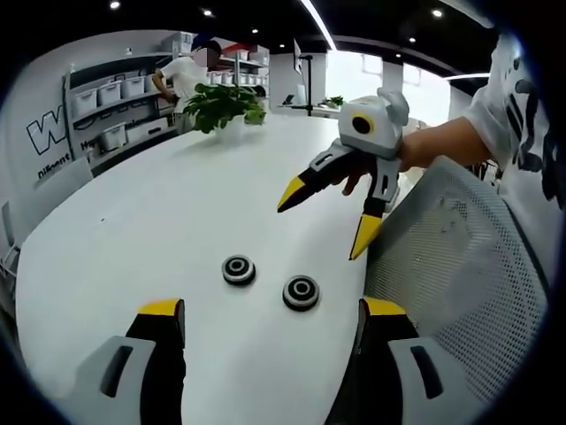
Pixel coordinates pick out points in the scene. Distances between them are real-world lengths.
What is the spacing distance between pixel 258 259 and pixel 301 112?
1.99 metres

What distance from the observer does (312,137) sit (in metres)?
0.87

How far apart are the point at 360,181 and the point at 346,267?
309 millimetres

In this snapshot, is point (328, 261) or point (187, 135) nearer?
point (328, 261)

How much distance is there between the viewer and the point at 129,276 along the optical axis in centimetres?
22.1

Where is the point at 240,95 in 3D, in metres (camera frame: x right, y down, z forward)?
(-0.168, -0.530, 0.692)

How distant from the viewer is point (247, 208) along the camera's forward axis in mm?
371

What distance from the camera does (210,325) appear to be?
18.1 cm

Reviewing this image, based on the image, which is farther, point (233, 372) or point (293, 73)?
point (293, 73)

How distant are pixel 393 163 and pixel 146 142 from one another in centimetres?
286.9

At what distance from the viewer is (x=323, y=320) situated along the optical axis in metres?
0.19

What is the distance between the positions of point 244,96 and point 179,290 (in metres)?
0.79

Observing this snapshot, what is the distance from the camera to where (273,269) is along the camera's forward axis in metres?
0.25

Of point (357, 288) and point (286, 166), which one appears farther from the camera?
point (286, 166)

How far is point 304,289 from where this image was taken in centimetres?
20.6

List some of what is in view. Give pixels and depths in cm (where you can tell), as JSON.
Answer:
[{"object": "green plant", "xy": [221, 102], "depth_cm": 65.9}, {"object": "mesh chair", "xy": [451, 266]}]

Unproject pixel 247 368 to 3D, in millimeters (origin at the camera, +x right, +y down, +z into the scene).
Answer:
(-33, 157, 143)

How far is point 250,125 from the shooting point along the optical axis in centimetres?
118.2
